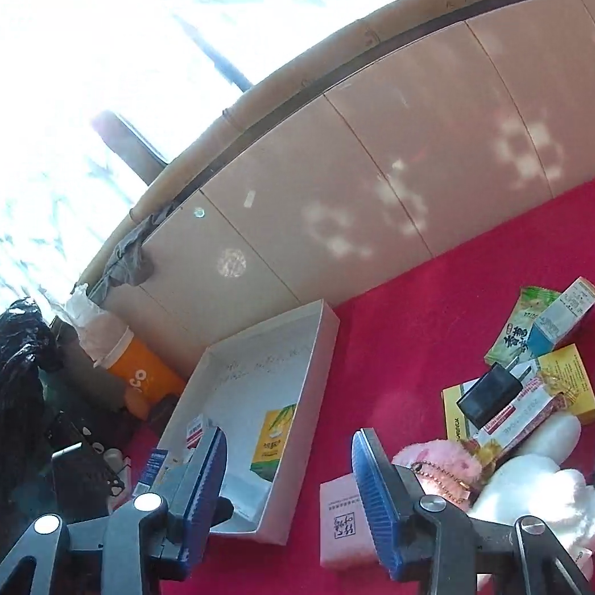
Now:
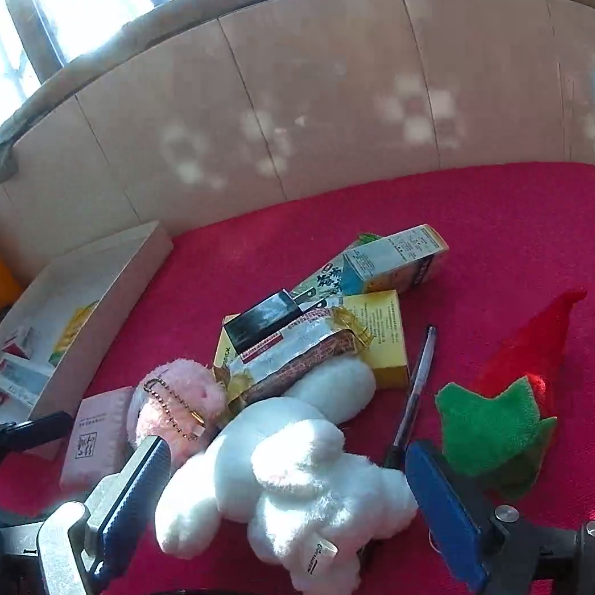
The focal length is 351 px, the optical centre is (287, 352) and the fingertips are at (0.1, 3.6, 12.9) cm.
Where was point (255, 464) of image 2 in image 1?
[532, 510]
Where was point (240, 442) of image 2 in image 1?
[514, 498]
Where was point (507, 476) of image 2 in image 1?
out of view
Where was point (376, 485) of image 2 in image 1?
out of view
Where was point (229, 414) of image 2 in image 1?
[485, 477]
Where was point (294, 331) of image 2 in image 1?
[522, 402]
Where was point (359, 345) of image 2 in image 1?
[568, 402]
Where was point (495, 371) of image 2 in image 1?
out of view
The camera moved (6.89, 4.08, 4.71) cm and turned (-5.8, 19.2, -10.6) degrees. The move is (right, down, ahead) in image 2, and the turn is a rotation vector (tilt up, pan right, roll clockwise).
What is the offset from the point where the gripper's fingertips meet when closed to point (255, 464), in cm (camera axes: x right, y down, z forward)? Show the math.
Match in image 1: (532, 510)
Lens distortion: too large to triangulate
Estimated depth ≈ 12.0 cm
Right of the camera ≈ -1.1 cm
Down from the camera ≈ 4.0 cm
Offset = (right, down, depth) - fingertips = (-1.1, 4.0, 12.0) - (0.1, 3.6, 12.9) = (-1.2, 0.4, -0.9) cm
Between the fingers? yes
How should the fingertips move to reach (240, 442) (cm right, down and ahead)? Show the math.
Match in image 1: (514, 498)
Lens distortion: too large to triangulate
Estimated depth ≈ 14.0 cm
Right of the camera = (x - centre x) × depth / focal length = (240 - 287) × 14.0 / 351 = -1.9 cm
Down from the camera = (y - centre y) × depth / focal length = (442 - 352) × 14.0 / 351 = 3.6 cm
Offset = (right, down, depth) - fingertips = (-1.9, 3.6, 14.0) - (0.1, 3.6, 12.9) = (-2.0, 0.0, 1.1) cm
Between the fingers? maybe
